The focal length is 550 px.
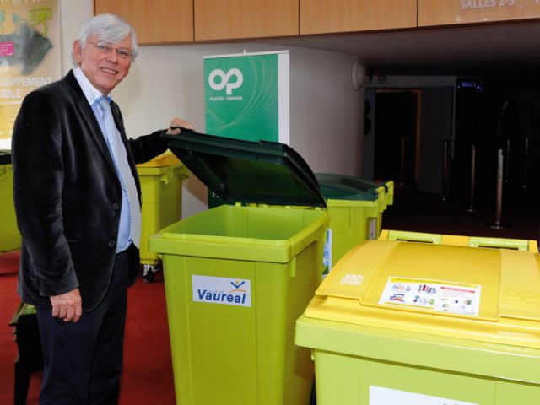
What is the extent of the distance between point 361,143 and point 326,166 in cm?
160

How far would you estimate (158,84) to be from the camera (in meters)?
4.89

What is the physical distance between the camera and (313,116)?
5539 millimetres

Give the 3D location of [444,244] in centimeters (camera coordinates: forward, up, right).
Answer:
(173, -13, 55)

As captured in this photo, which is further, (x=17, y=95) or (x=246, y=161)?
(x=17, y=95)

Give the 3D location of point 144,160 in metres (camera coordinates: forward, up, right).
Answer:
(2.26, 0.17, -0.51)

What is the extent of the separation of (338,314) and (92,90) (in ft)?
3.51

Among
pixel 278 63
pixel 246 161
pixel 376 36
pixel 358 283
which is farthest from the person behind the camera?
pixel 376 36

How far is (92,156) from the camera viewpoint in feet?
5.47

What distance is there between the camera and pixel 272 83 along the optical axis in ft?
11.9

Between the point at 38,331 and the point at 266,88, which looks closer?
the point at 38,331

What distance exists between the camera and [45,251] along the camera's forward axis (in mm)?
1563

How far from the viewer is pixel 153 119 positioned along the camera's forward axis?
4938 mm

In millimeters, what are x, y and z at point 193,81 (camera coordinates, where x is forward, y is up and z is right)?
(4906, 1075, -678)

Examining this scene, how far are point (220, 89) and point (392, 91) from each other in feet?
25.4

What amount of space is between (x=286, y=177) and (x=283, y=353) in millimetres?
659

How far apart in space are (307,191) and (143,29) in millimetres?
3094

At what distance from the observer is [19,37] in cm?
497

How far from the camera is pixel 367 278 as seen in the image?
135cm

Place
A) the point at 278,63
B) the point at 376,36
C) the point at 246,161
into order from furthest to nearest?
the point at 376,36, the point at 278,63, the point at 246,161

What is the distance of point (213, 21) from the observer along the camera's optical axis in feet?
14.8

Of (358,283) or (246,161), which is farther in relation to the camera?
(246,161)

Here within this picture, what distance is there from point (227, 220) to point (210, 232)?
0.12m
